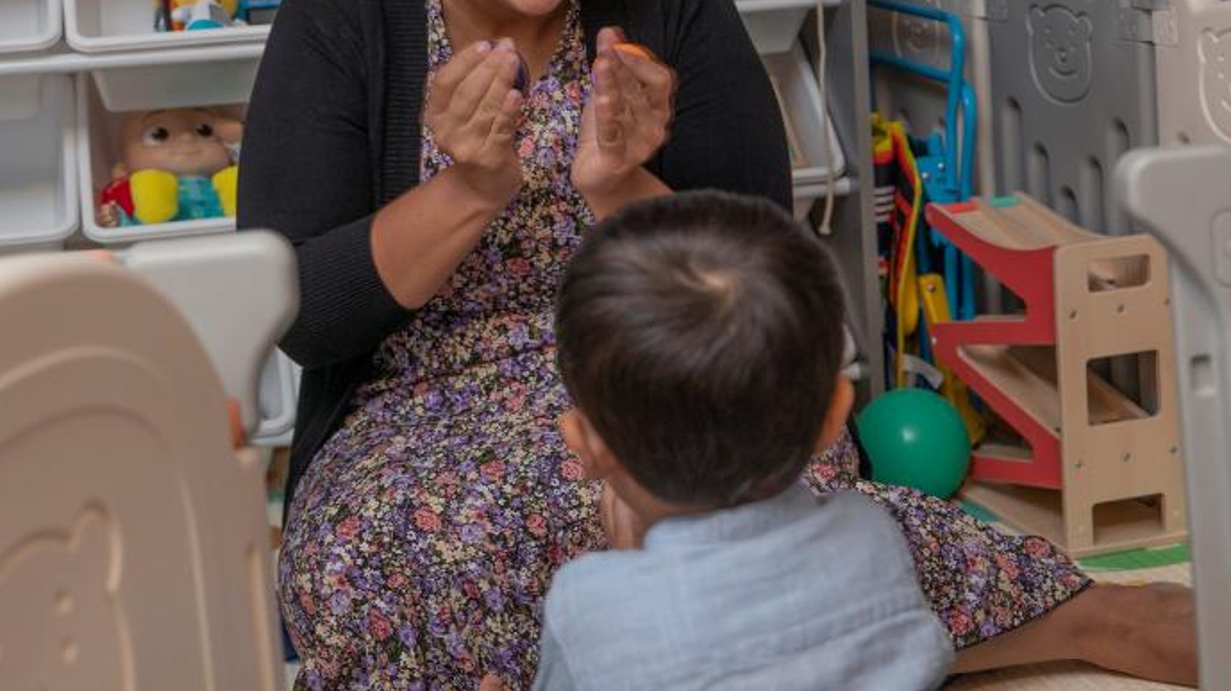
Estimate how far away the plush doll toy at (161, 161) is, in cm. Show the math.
Endpoints: (100, 190), (236, 189)
Physical size ≈ 17.7 cm
Apparent size = √((236 - 100)² + (190 - 189)²) = 136 px
Focal length ≈ 1830 px
Distance = focal length · physical size / apparent size = 1830 · 17.7 / 136 = 238.2 cm
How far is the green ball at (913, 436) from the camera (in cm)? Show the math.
Endpoints: (858, 444), (971, 445)
Physical size ≈ 13.7 cm
Apparent size = √((971 - 858)² + (445 - 444)²) = 113 px
Distance = focal length · physical size / apparent size = 1830 · 13.7 / 113 = 221.9 cm
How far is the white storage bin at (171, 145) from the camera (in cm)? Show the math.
Endpoints: (85, 134), (242, 134)
Physical size ≈ 19.9 cm
Apparent size = 242 - 85 = 157 px
Distance = focal length · physical size / apparent size = 1830 · 19.9 / 157 = 232.0 cm
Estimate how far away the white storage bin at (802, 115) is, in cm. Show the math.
Endpoints: (793, 47), (824, 198)
Physical size ≈ 20.8 cm
Apparent size = √((824 - 793)² + (198 - 47)²) = 154 px
Distance = focal length · physical size / apparent size = 1830 · 20.8 / 154 = 247.2 cm
